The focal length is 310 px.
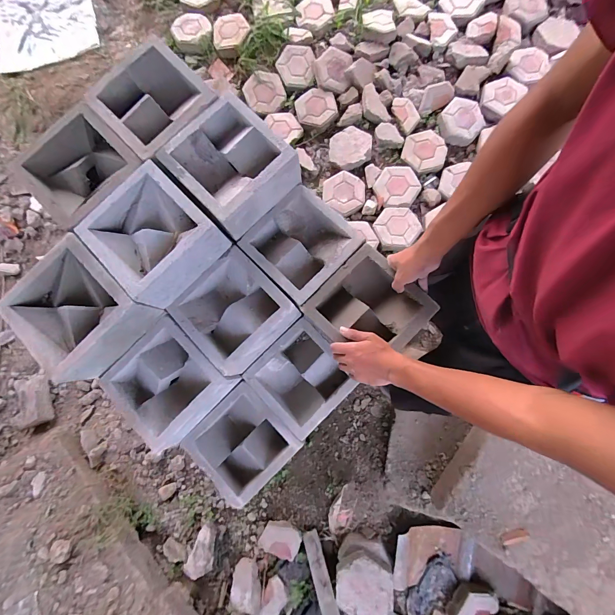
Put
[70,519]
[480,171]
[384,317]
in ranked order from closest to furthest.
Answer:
[480,171] → [384,317] → [70,519]

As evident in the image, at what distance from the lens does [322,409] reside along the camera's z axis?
703 mm

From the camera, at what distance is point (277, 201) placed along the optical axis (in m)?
0.666

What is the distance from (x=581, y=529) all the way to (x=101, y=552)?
1.544m

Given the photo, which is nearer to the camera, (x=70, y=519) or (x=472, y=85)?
(x=70, y=519)

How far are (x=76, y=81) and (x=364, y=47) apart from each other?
143.3 cm

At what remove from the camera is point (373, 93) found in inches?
59.91

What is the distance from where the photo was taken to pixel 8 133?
1592mm

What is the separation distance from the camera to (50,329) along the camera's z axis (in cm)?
61.3

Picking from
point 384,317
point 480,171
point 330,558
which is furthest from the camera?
point 330,558

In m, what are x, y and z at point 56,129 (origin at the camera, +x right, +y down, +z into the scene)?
(-0.497, -0.353, 0.628)

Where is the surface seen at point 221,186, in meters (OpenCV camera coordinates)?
(-0.182, -0.255, 0.664)

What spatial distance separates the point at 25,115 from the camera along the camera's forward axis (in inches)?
62.52

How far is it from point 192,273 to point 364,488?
42.94 inches

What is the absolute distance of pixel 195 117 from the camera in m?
0.611

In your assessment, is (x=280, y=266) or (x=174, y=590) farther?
(x=174, y=590)

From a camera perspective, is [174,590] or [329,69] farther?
[329,69]

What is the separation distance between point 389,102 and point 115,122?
4.443ft

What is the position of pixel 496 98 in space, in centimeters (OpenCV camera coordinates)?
(91.2, -100.9, 148.9)

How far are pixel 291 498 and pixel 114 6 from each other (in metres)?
2.528

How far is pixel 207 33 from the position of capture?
59.09 inches

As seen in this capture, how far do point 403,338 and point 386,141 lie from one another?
1277 mm

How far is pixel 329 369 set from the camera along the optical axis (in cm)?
73.3
